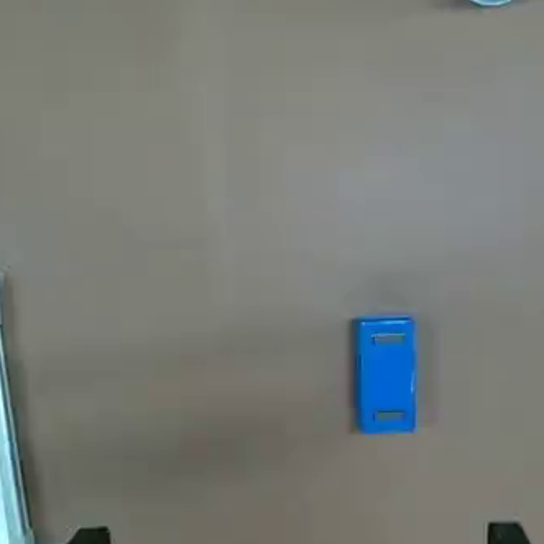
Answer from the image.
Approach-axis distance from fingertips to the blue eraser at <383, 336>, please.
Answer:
43.6 cm
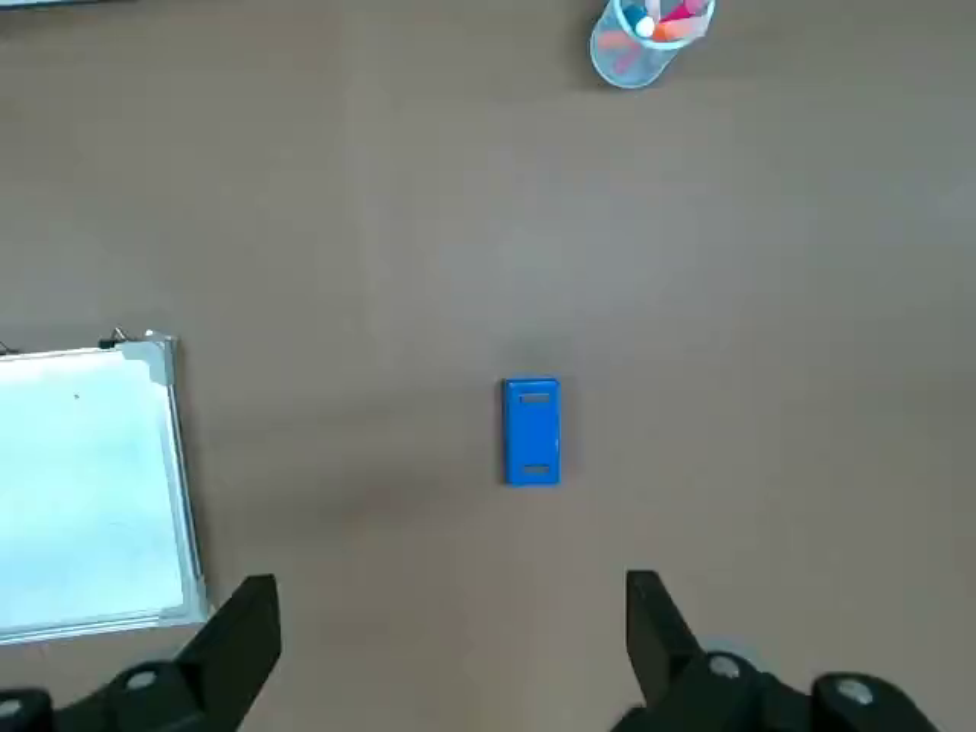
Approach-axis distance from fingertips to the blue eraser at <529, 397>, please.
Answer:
43.5 cm
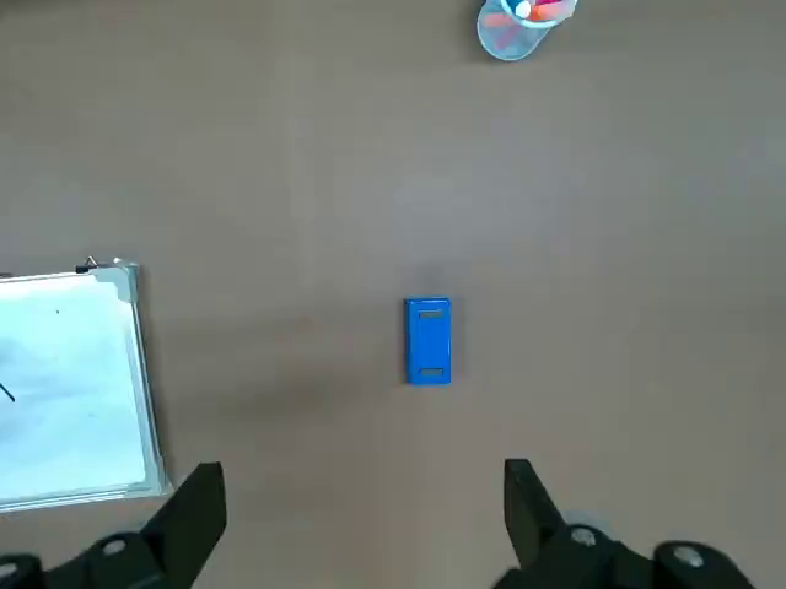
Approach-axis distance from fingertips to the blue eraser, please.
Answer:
42.9 cm
